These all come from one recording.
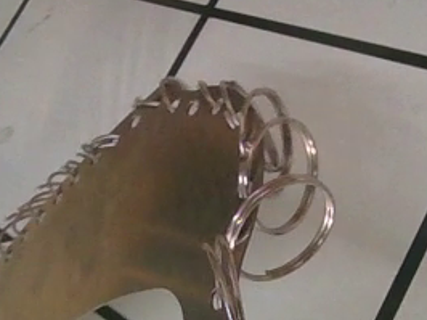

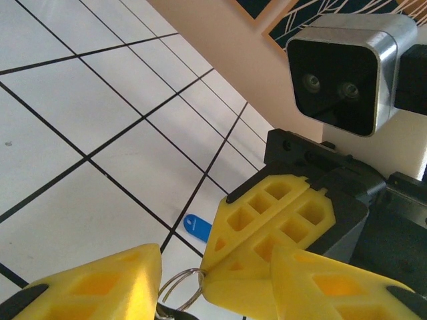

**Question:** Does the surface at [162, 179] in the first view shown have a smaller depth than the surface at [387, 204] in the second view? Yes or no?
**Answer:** no

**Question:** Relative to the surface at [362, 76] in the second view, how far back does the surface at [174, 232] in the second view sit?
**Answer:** approximately 150 mm

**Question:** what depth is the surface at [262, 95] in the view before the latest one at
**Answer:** approximately 188 mm

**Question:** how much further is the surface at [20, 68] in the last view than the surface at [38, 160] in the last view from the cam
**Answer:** approximately 38 mm

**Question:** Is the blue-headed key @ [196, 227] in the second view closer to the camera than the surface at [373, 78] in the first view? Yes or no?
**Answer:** no

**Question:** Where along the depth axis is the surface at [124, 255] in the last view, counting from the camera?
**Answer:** approximately 81 mm

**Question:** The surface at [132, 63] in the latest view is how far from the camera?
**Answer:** approximately 362 mm

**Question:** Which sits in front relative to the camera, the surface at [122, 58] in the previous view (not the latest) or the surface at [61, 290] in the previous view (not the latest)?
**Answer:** the surface at [61, 290] in the previous view (not the latest)

